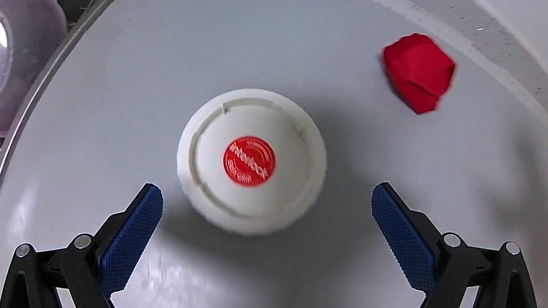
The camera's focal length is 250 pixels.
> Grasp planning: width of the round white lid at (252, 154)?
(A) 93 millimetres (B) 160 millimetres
A
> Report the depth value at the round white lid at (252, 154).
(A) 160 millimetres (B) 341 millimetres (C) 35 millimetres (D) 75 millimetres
A
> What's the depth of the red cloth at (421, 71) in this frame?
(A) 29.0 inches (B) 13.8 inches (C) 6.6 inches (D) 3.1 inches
C
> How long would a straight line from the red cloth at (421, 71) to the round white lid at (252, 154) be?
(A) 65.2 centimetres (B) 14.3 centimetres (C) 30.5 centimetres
B
